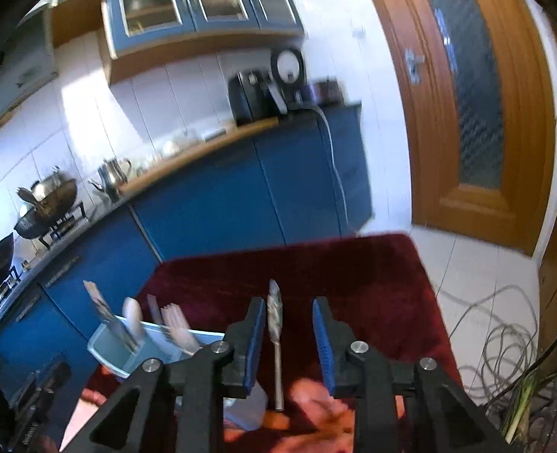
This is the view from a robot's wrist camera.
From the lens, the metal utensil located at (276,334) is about 0.275 m away.
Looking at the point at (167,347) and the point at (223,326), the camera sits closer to the point at (167,347).
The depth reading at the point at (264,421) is 0.191 m.
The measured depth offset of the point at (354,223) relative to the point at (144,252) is 0.767 m.
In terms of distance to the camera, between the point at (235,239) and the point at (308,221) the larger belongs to the point at (308,221).
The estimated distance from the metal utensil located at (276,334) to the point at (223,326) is 0.091 m.
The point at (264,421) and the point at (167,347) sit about 0.138 m from each other.
